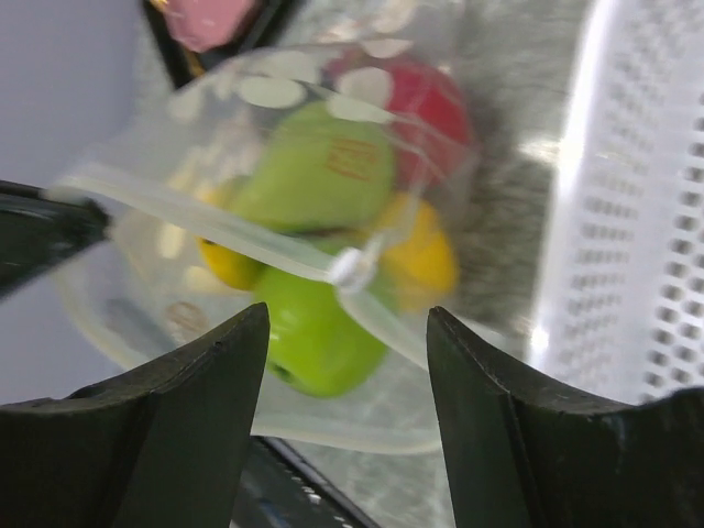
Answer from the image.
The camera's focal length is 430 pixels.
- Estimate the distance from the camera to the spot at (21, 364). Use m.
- 0.654 metres
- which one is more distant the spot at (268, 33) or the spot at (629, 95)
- The spot at (268, 33)
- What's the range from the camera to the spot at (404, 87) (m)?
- 0.232 metres
